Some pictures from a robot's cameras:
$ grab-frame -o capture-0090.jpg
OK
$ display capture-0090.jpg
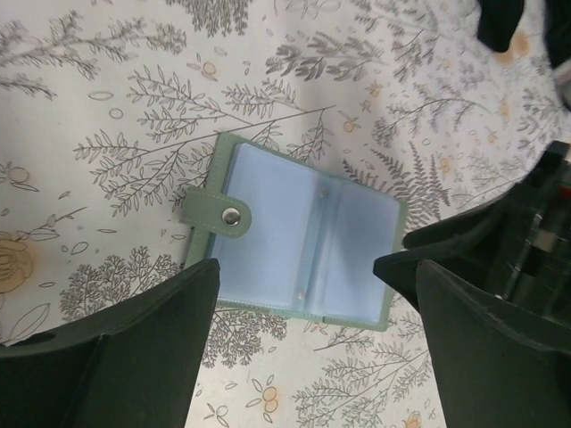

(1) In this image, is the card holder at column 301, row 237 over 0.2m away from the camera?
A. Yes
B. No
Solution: A
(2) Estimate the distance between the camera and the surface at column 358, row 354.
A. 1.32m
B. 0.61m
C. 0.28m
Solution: C
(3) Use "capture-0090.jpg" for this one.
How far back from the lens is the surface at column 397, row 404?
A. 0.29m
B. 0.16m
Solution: A
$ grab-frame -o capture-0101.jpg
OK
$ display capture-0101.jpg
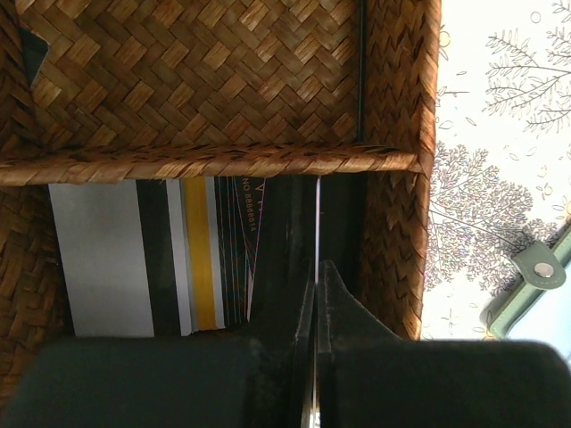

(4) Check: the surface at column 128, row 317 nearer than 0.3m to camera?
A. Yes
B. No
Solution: A
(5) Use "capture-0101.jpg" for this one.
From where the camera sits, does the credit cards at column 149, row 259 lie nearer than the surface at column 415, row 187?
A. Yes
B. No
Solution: B
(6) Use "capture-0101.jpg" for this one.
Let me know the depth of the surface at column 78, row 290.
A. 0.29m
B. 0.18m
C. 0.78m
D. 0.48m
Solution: B
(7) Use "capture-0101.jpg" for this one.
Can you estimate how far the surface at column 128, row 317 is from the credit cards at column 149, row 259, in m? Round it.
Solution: 0.03m
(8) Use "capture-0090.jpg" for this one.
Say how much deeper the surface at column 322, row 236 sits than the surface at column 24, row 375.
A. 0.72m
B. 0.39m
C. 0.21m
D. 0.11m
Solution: C
